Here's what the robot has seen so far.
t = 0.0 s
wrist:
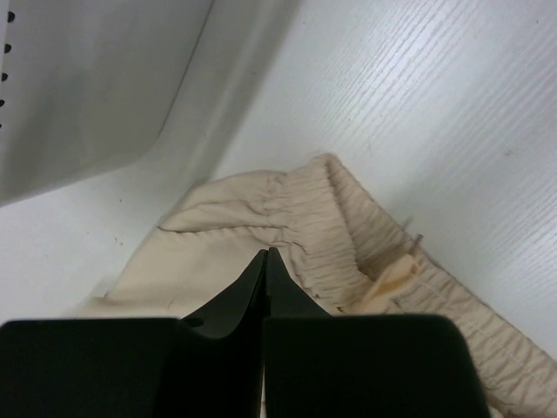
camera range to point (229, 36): 22.9cm
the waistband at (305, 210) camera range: 23.5cm
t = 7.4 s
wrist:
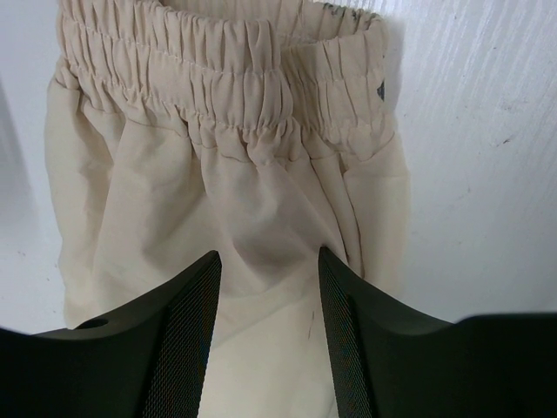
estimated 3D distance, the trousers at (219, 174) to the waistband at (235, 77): 4.0cm
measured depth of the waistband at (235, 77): 13.4cm
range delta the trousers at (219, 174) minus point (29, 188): -14.3cm
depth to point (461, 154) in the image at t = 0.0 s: 19.1cm
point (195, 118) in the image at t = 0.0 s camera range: 25.9cm
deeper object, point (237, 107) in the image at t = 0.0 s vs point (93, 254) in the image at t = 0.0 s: point (93, 254) in the image at t = 0.0 s
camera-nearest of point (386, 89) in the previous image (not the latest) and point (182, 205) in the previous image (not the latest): point (386, 89) in the previous image (not the latest)
